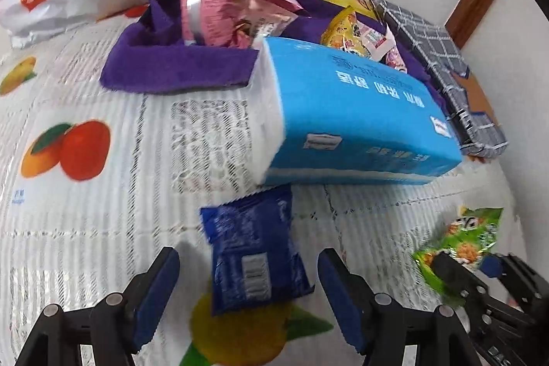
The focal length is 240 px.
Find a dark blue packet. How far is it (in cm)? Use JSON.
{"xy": [258, 268], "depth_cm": 11.0}
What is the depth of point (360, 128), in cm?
10.7
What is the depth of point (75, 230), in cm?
11.2
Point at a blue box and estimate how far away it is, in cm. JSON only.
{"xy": [334, 115], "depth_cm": 10.6}
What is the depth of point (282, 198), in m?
0.128
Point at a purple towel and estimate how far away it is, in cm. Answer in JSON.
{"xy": [149, 58], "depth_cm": 14.0}
